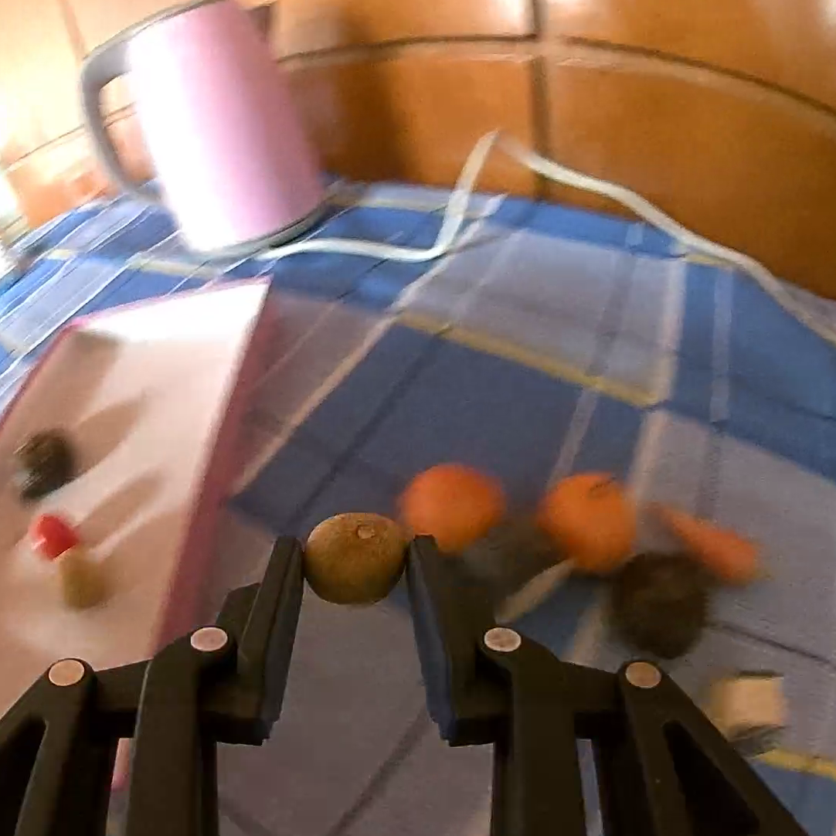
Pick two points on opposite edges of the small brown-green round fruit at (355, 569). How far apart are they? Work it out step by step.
True span ~ 2.3 cm
Edge pixels: (353, 606), (360, 512)
Span in pixels = sqrt((360 - 353)**2 + (606 - 512)**2) = 94 px
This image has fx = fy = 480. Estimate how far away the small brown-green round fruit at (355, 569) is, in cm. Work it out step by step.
Distance from the camera = focal length * true span / span in pixels = 480 * 2.3 / 94 = 11.7 cm
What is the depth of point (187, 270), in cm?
41.7
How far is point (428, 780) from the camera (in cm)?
12.9
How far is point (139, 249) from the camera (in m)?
0.501
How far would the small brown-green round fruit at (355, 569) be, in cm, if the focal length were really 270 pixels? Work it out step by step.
Distance from the camera = focal length * true span / span in pixels = 270 * 2.3 / 94 = 6.6 cm
